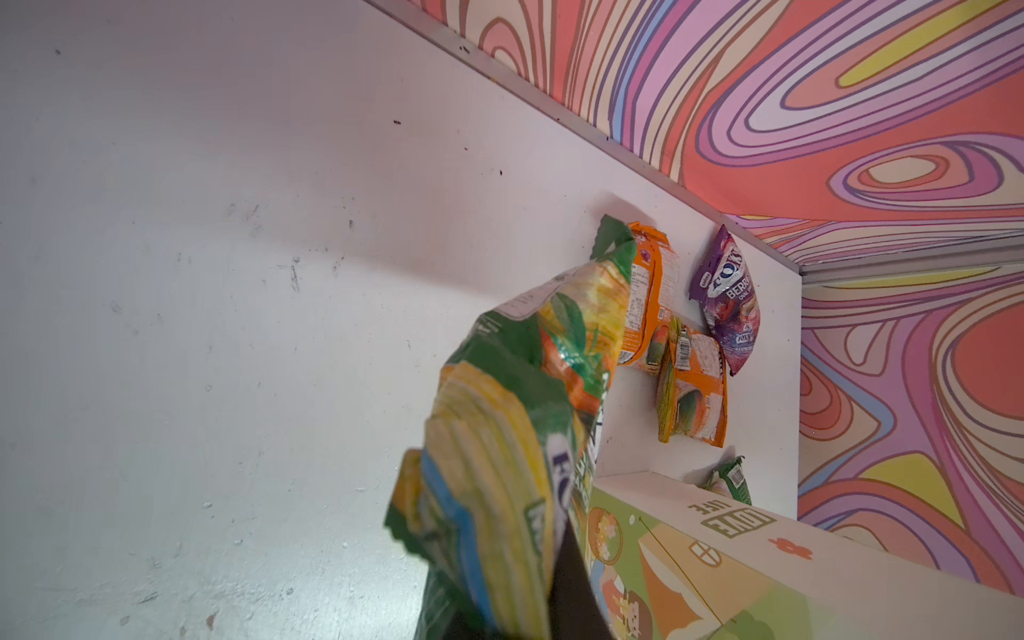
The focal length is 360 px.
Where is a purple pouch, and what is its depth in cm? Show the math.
Position in the image: (720, 285)
Edges: (703, 313), (753, 287)
Size in pixels = √((753 − 703)² + (313 − 287)²) = 56 px
Physical size ≈ 7.7 cm
Depth = focal length × physical size / size in pixels = 360 × 7.7 / 56 = 49.5 cm
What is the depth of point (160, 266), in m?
0.208
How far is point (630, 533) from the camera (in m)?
0.311
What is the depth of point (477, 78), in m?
0.328
